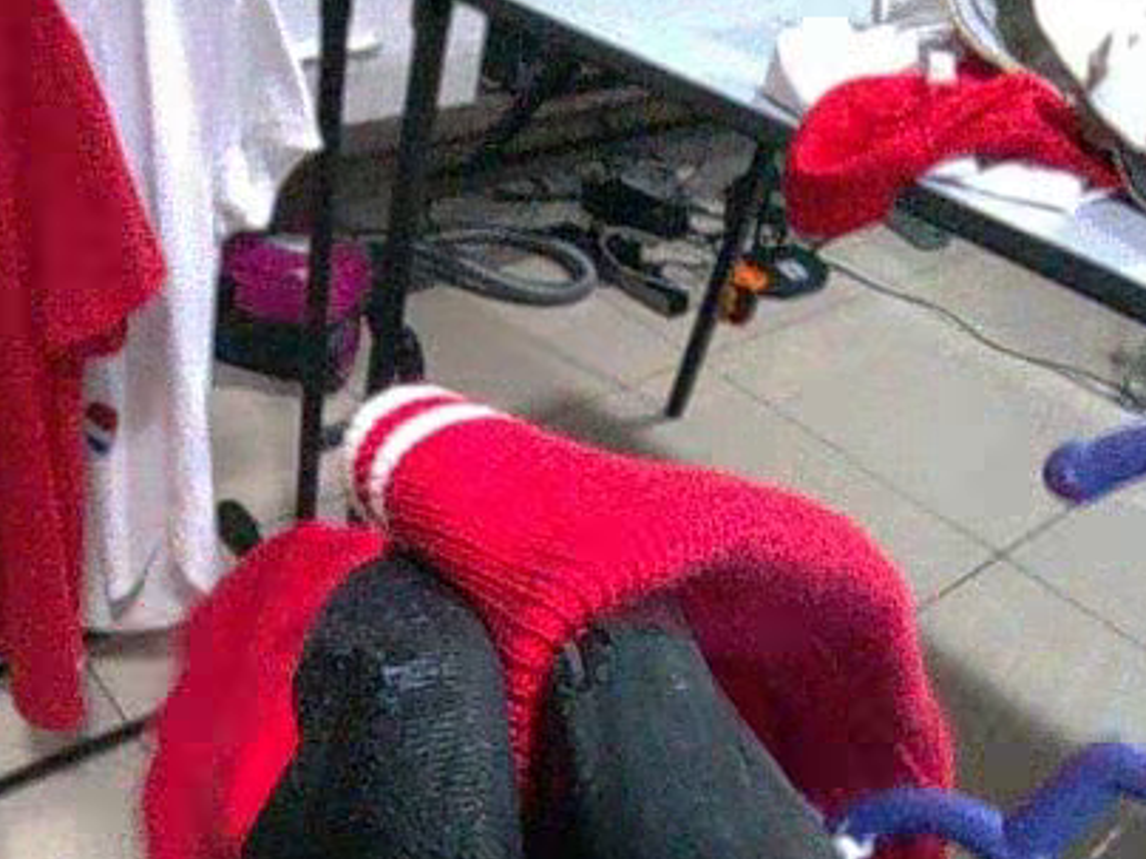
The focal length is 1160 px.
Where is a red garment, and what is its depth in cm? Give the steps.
Pixel: (863, 146)
Endpoints: (788, 168), (1076, 119)
Span in pixels = sqrt((1076 - 788)^2 + (168 - 119)^2) = 292 px
Physical span: about 16.3 cm
Depth = focal length * physical span / span in pixels = 1160 * 16.3 / 292 = 64.8 cm
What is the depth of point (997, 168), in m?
0.649
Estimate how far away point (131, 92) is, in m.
0.733
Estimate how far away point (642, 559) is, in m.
0.076
